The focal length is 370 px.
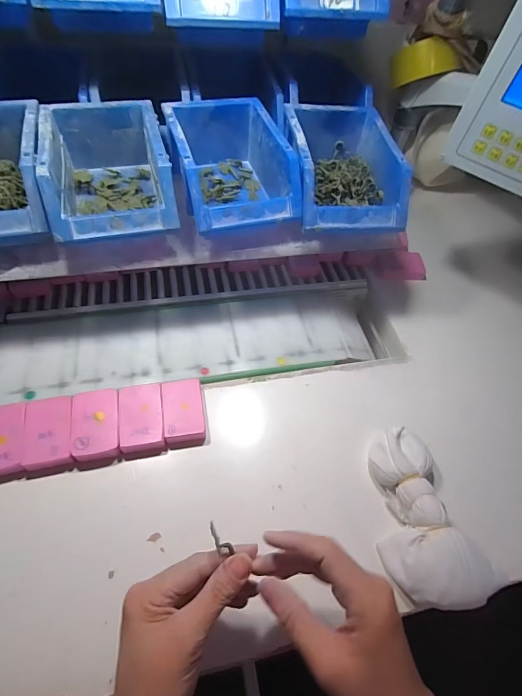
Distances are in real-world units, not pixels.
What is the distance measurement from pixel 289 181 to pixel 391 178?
0.12 metres

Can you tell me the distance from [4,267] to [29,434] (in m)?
0.17

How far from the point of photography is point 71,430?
1.247 ft

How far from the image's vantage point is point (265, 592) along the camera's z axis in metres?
0.26

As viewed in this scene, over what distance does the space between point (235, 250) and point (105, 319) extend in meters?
0.20

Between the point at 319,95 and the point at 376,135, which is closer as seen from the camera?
the point at 376,135

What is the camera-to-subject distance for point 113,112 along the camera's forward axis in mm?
434

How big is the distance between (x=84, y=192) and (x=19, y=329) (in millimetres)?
186

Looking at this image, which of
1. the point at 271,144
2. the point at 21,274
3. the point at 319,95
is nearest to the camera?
the point at 21,274

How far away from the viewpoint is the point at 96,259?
1.309ft

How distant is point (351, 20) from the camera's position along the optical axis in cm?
42.5

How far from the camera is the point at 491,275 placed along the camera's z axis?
1.982 ft

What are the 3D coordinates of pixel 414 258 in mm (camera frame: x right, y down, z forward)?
(241, -140, 584)

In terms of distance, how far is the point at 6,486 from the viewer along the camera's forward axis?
0.36 m

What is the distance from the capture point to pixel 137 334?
18.47 inches

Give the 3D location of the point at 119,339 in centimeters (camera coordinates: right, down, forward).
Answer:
(-17.6, -1.0, 46.2)

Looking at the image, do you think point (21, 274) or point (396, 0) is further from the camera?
point (396, 0)

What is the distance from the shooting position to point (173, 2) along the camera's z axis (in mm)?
387

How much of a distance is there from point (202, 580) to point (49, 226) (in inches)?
13.37

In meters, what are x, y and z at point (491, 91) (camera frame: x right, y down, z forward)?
(0.238, -0.266, 0.385)

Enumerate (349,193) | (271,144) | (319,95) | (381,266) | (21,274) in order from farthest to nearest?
(319,95), (381,266), (349,193), (271,144), (21,274)

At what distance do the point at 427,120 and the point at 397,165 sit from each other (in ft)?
0.85

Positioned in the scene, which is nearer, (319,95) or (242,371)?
(242,371)
